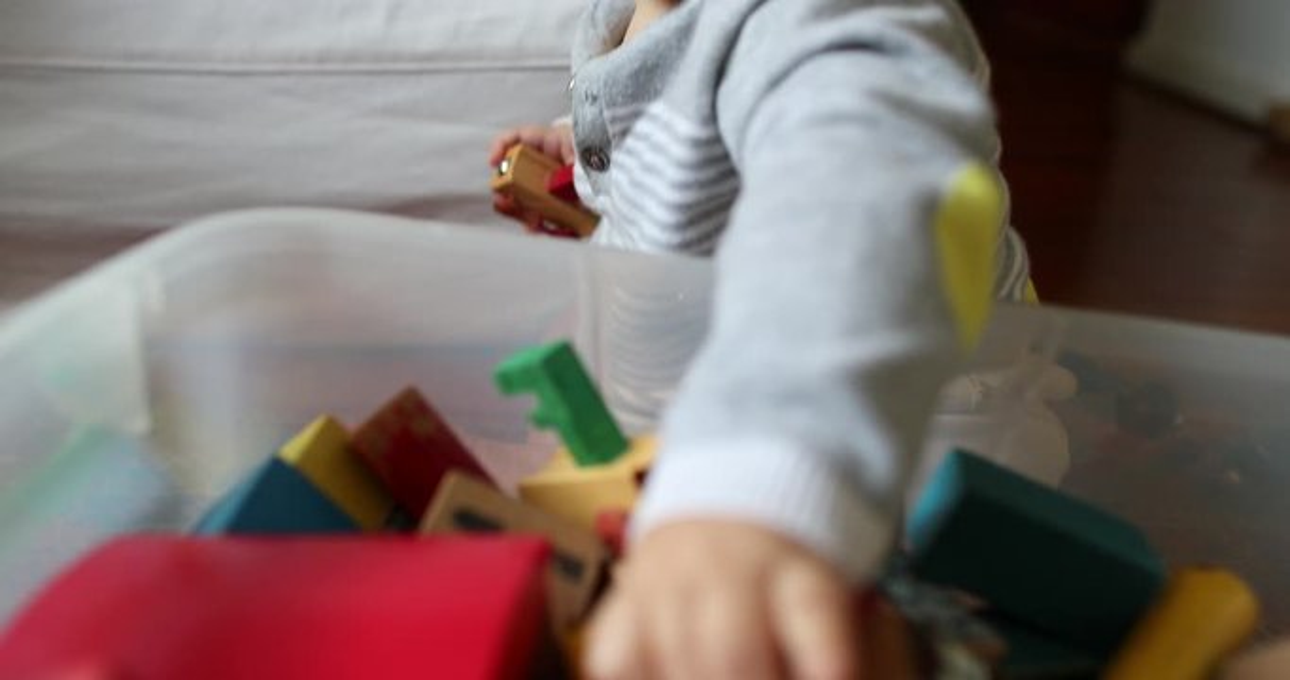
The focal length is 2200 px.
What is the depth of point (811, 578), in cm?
47.3
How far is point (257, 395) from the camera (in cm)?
67.6
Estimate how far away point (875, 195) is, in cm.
53.5
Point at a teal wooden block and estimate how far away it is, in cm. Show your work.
Position in the image: (1034, 554)
Edge pixels: (918, 501), (1147, 607)
Apparent size = sqrt((1147 - 918)^2 + (607 - 501)^2) = 252 px
Physical size: about 6.5 cm
Depth = focal length * physical size / apparent size = 2200 * 6.5 / 252 = 56.7 cm
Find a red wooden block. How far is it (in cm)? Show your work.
Position in the image: (412, 450)
Edge pixels: (376, 412), (490, 482)
Apparent size = sqrt((490 - 376)^2 + (482 - 412)^2) = 134 px
Physical size: about 3.7 cm
Depth = focal length * physical size / apparent size = 2200 * 3.7 / 134 = 60.7 cm
